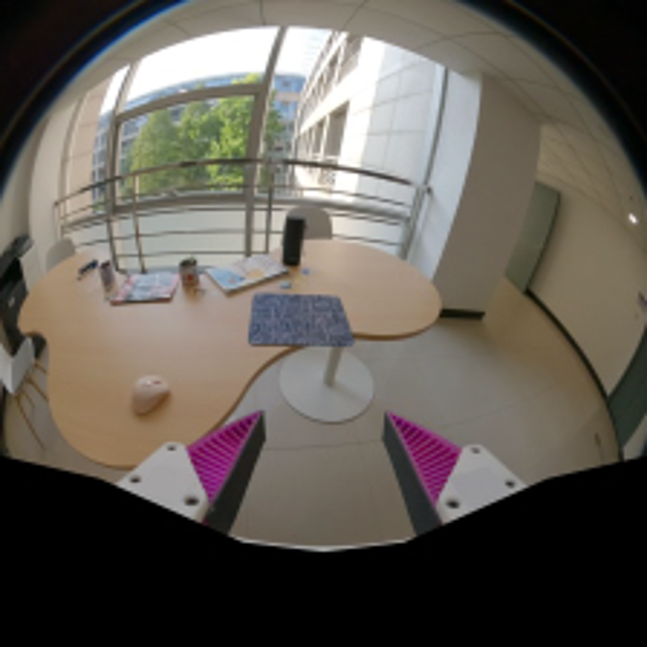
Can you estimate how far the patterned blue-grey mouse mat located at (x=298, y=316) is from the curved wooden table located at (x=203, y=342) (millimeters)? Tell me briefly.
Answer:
My estimate is 301 millimeters.
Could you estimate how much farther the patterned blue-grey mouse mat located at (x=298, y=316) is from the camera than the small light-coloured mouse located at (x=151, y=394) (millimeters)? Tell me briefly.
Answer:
The patterned blue-grey mouse mat located at (x=298, y=316) sits 340 millimeters further back.
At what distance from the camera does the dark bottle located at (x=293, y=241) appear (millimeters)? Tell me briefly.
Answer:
I'd say 989 millimeters.
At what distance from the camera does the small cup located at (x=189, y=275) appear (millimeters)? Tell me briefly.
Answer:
Roughly 805 millimeters from the viewpoint.
